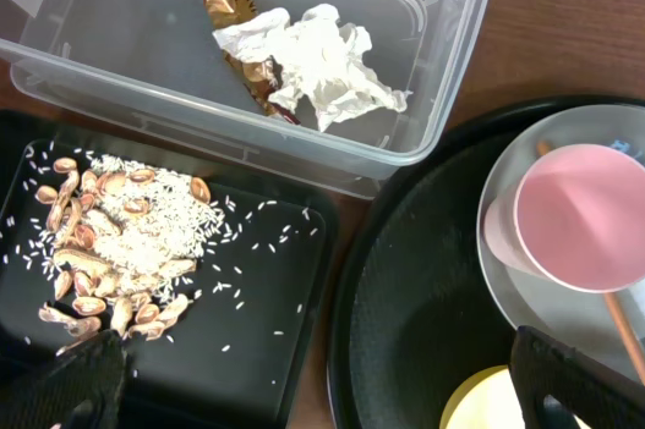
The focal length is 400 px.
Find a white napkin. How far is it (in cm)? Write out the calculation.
Position in the image: (316, 49)
Opposite edges: (274, 102), (356, 27)
Apparent size = sqrt((356 - 274)**2 + (102 - 27)**2) = 111 px
Real size ~ 7.9 cm
Depth = focal length * real size / apparent size = 400 * 7.9 / 111 = 28.5 cm
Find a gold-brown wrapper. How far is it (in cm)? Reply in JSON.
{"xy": [238, 11], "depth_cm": 30.1}
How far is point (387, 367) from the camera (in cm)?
28.0
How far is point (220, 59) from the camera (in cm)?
32.0
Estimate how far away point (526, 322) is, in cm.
27.3
